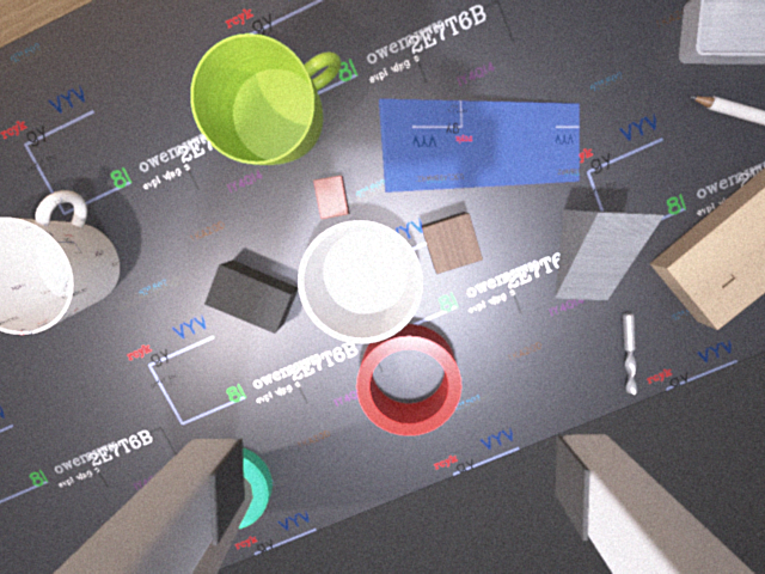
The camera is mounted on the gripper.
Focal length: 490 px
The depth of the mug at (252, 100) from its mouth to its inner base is 7.7cm.
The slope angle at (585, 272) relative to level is 45°.
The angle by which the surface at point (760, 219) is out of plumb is 90°.
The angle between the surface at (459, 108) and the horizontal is 25°.
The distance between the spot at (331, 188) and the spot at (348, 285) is 9.8cm.
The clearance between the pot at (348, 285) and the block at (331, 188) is 1.3cm.
